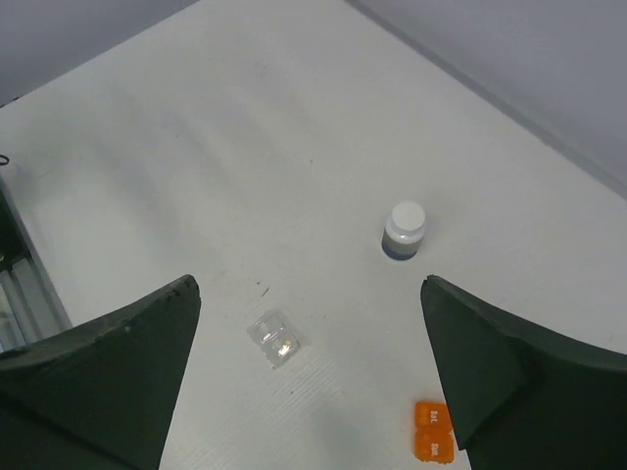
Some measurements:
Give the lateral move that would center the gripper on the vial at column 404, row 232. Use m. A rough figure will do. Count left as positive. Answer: -0.11
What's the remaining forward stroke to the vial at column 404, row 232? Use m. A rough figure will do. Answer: 0.21
